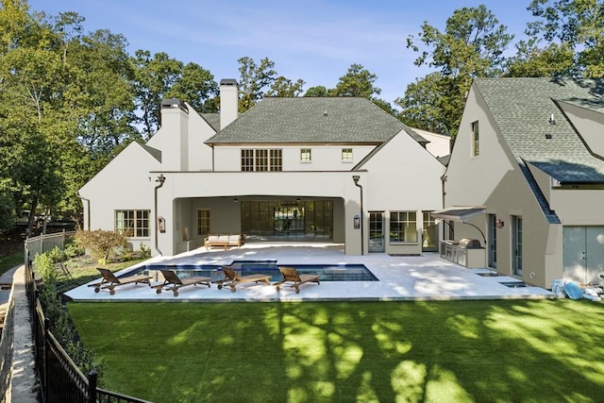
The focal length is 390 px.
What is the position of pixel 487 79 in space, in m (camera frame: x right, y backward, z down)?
(9.17, -19.34, -6.02)

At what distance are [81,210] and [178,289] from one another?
2999 cm

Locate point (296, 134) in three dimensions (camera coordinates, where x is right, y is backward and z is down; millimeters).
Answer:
(-355, -26781, -4589)

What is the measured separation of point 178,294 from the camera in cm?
1291

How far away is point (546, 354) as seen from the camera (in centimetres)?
802

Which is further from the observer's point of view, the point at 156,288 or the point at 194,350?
the point at 156,288

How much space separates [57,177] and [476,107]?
1162 inches

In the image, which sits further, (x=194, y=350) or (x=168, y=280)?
(x=168, y=280)

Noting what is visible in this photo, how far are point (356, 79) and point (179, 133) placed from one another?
4530 centimetres

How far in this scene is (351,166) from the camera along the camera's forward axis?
26344 mm

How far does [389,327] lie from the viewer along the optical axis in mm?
9711

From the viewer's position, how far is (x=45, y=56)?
32656mm

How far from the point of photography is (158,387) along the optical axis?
6.69 metres

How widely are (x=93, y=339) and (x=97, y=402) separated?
5.70 metres

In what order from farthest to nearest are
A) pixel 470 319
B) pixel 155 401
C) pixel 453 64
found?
1. pixel 453 64
2. pixel 470 319
3. pixel 155 401

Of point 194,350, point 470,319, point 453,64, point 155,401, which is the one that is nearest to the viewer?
point 155,401

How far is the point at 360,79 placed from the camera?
213 ft

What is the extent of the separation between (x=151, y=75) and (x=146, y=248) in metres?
35.0

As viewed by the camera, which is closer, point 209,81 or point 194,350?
point 194,350

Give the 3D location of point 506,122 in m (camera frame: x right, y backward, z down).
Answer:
(8.73, -16.70, -3.39)

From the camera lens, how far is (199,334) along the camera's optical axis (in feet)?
30.5

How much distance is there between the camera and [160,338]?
9.05 metres

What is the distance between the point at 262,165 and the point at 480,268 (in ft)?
48.7
